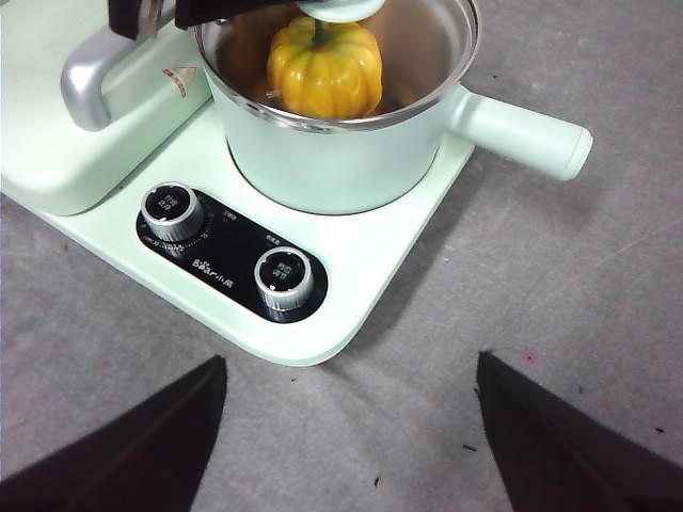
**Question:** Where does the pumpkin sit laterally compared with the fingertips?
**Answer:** left: 0.017 m

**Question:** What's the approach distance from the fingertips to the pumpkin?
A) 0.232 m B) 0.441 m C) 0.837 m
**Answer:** A)

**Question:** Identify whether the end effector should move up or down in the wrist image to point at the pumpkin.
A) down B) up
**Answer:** B)

